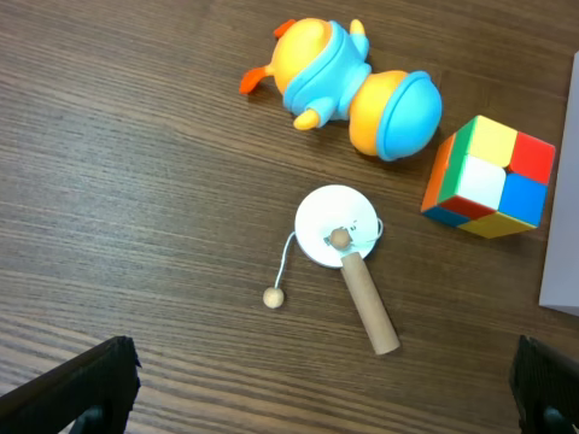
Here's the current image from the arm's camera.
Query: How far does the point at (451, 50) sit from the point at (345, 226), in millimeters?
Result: ~155mm
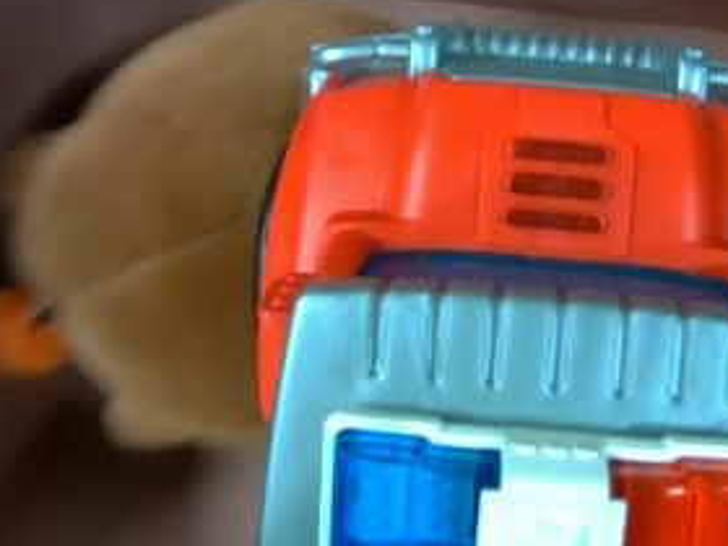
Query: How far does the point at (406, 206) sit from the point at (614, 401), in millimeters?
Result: ~26mm
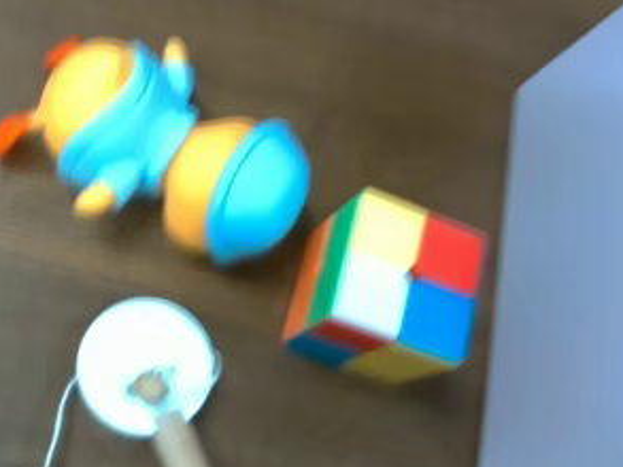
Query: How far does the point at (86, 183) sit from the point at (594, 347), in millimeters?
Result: ~187mm
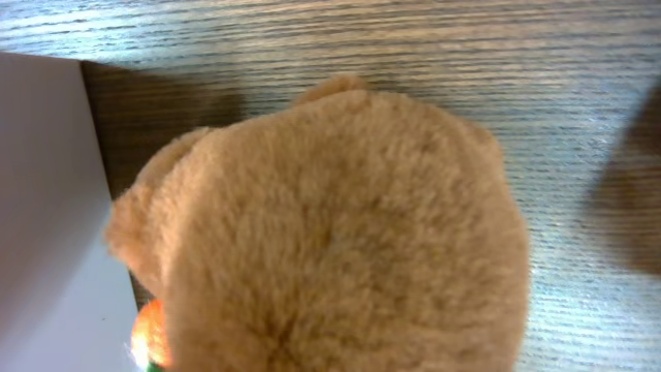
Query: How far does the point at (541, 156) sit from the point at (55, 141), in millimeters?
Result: ~148mm
